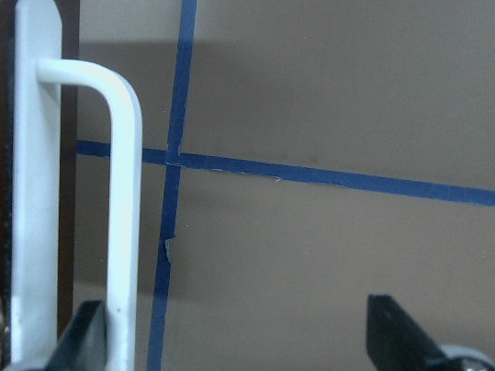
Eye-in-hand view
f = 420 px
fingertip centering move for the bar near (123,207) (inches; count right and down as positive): (-1.5, -1.7)
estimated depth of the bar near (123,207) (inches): 5.3
